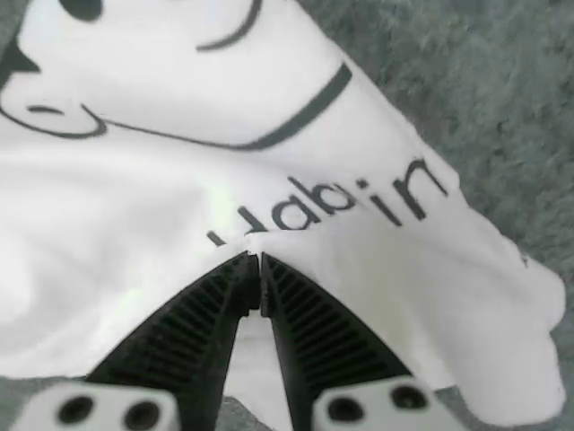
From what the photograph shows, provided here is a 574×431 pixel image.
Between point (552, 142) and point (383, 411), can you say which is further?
point (552, 142)

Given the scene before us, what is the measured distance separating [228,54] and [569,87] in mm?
97

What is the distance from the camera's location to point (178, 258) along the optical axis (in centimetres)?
13.4

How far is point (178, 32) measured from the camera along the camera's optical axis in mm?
106

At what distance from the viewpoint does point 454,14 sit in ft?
0.360

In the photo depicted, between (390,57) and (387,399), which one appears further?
(390,57)

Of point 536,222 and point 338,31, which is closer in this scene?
point 338,31

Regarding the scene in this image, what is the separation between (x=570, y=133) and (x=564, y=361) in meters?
0.099

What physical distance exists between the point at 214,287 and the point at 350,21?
8.2 centimetres

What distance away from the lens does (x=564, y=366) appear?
0.548 feet

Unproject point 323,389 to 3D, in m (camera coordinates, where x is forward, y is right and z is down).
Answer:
(0.082, 0.008, 0.036)

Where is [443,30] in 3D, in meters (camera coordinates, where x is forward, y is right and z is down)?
(0.111, 0.044, -0.049)

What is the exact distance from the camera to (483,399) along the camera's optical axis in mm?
154

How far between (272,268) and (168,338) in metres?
0.041

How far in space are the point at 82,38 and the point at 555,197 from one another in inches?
5.84

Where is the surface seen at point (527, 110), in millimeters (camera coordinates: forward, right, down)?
(120, 72, -29)

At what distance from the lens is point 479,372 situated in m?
0.151

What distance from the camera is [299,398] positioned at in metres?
0.086

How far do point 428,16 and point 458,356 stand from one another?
0.378ft

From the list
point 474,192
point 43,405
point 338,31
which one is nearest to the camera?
point 43,405

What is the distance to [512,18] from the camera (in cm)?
10.9

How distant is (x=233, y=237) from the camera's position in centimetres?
13.3

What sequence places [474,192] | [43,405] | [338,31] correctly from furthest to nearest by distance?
1. [474,192]
2. [338,31]
3. [43,405]
